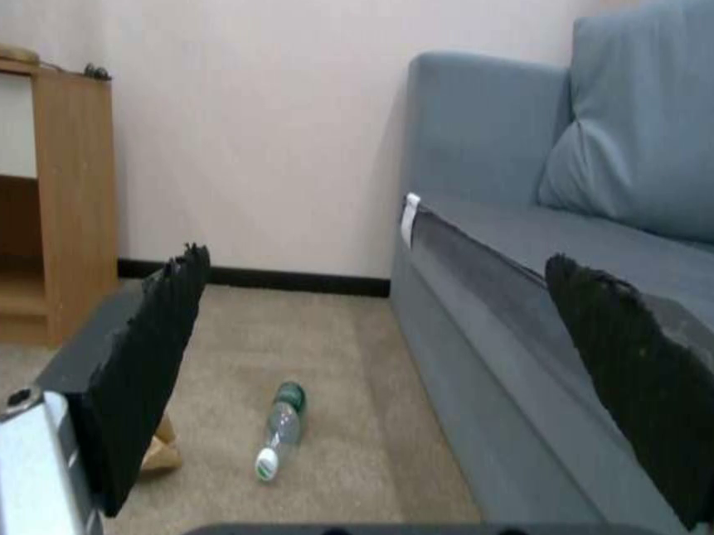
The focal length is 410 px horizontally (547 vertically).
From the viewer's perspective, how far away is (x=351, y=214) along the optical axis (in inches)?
51.17

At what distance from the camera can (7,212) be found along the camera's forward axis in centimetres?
104.7

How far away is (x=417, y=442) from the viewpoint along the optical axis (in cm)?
75.9

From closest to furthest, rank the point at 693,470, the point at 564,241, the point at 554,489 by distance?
1. the point at 693,470
2. the point at 554,489
3. the point at 564,241

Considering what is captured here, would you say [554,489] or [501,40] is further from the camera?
[501,40]

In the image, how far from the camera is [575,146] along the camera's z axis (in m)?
1.05

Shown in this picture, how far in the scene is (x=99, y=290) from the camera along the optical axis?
3.410ft

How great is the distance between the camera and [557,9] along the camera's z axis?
1.24m

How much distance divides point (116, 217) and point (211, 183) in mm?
274

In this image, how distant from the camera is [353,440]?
73.8cm

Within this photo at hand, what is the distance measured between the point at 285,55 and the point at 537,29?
0.77 metres

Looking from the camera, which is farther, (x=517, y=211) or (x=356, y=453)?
(x=517, y=211)

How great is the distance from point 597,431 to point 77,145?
1.06 metres

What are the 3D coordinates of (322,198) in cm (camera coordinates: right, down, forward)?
(-11.1, -16.5, 127.5)

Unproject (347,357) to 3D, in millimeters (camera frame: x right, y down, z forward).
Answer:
(-23, 165, 995)

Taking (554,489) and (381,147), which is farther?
(381,147)

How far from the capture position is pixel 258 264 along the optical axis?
50.72 inches

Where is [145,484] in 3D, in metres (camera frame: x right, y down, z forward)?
(-0.316, 0.244, 0.592)

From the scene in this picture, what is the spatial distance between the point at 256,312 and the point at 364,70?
2.051 feet

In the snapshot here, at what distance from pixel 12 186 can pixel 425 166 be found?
1107mm

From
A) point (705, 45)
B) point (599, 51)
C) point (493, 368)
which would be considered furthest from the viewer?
point (599, 51)

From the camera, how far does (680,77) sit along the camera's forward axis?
2.906 ft

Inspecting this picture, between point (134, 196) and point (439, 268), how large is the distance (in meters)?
0.94
